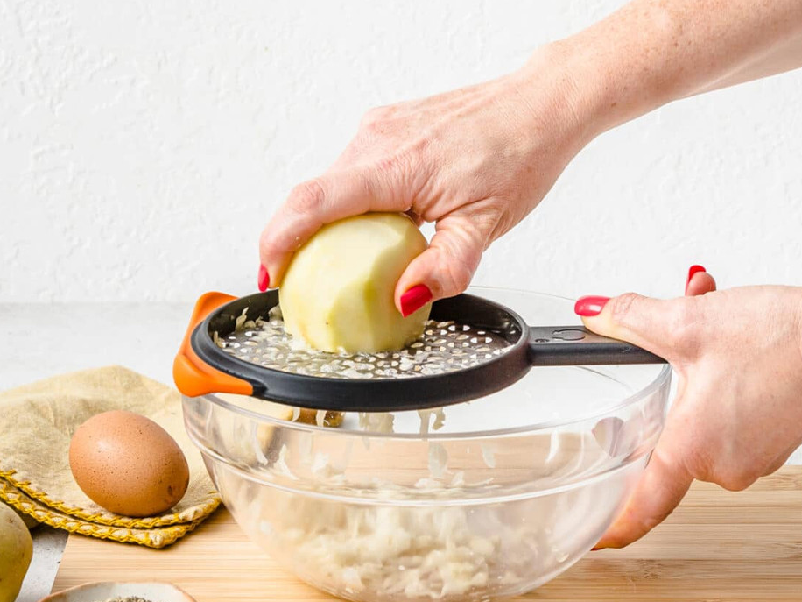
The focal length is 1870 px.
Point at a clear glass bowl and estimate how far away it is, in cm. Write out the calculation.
Pixel: (439, 481)
Edges: (234, 511), (654, 443)
Size in pixels = sqrt((654 - 234)^2 + (511 - 443)^2) = 425 px
Real size: about 18.9 cm
Distance from the camera = focal length * real size / size in pixels = 1870 * 18.9 / 425 = 83.2 cm
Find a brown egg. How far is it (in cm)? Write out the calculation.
Pixel: (128, 463)
Edges: (73, 435), (184, 493)
Size in pixels = sqrt((184 - 73)^2 + (493 - 435)^2) = 125 px
Real size: about 6.2 cm
Distance from the camera = focal length * real size / size in pixels = 1870 * 6.2 / 125 = 92.8 cm
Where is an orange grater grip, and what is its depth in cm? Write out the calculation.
Pixel: (198, 367)
Edges: (202, 294), (207, 393)
Size in pixels = sqrt((207 - 202)^2 + (393 - 294)^2) = 99 px
Real size: about 4.3 cm
Distance from the camera = focal length * real size / size in pixels = 1870 * 4.3 / 99 = 81.2 cm
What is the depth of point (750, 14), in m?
0.889
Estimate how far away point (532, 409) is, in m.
0.944
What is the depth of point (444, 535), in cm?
82.4
